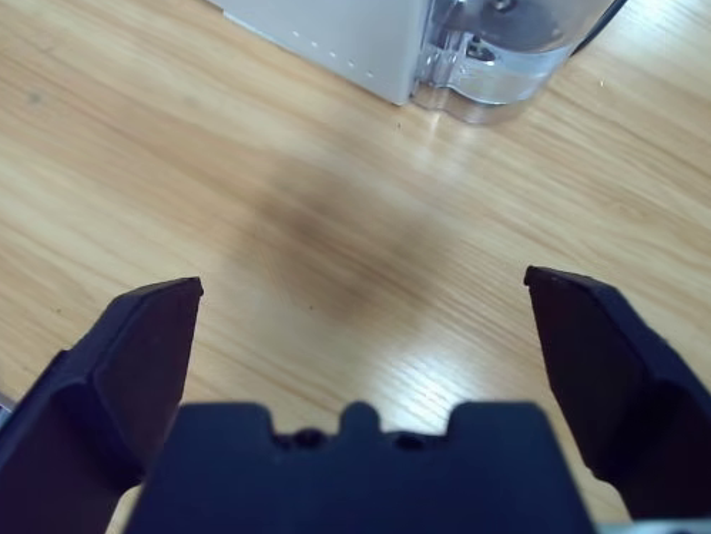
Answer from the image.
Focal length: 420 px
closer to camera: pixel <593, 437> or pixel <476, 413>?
pixel <476, 413>

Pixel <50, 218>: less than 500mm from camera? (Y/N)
Y

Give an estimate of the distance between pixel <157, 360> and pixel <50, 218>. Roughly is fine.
approximately 225mm

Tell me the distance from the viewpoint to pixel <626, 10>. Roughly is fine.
approximately 268mm

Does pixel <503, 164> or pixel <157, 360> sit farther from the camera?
pixel <503, 164>

